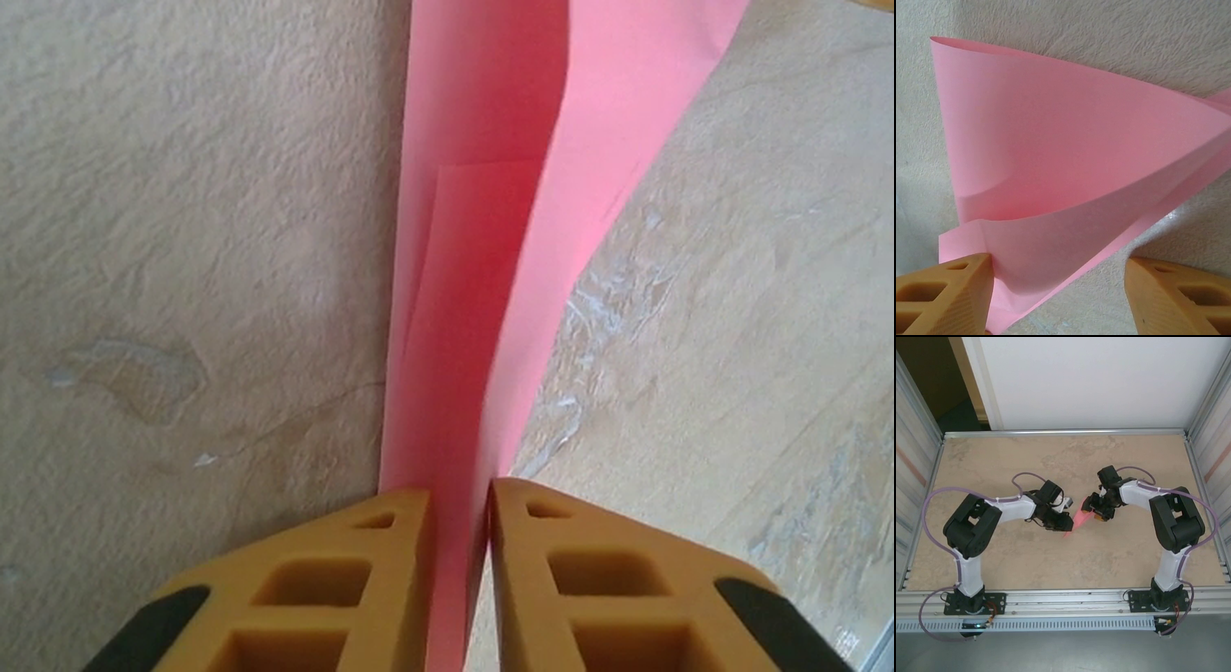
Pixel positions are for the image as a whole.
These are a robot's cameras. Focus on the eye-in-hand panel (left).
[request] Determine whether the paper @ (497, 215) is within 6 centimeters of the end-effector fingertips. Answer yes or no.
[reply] Yes
